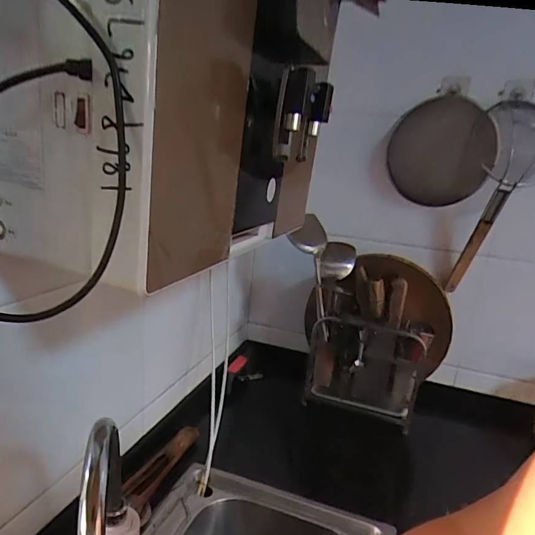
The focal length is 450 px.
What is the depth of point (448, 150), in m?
1.019
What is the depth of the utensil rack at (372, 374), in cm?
106.2
